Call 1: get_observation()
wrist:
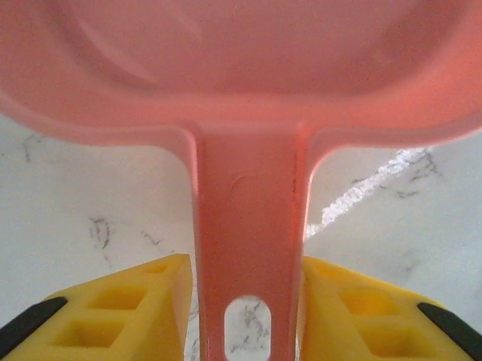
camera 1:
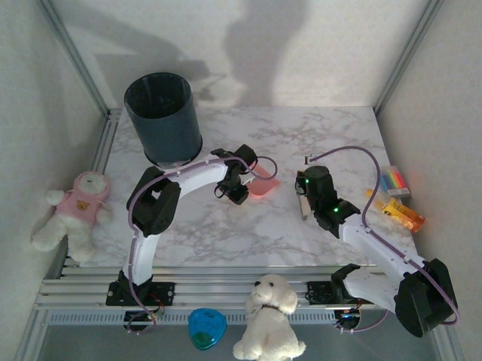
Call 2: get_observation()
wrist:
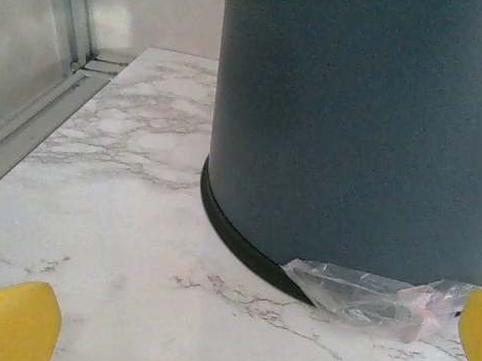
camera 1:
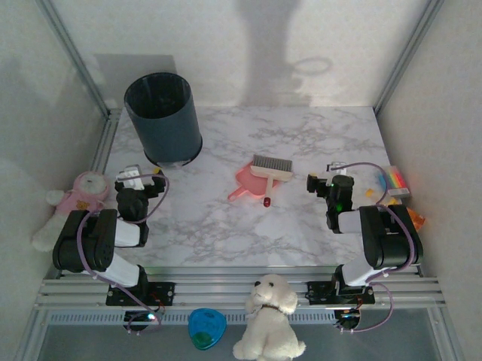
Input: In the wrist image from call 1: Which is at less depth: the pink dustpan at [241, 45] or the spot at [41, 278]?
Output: The pink dustpan at [241, 45]
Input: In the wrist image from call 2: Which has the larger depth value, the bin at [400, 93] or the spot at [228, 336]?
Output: The spot at [228, 336]
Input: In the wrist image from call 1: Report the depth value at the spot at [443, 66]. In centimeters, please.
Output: Around 9.1 centimeters
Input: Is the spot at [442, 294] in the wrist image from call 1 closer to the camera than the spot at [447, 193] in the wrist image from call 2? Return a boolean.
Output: True
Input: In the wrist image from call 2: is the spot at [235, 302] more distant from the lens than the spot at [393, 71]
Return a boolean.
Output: True
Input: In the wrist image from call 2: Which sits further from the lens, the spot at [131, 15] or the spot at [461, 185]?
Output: The spot at [131, 15]
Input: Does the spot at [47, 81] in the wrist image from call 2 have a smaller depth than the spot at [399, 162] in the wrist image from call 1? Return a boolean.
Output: False
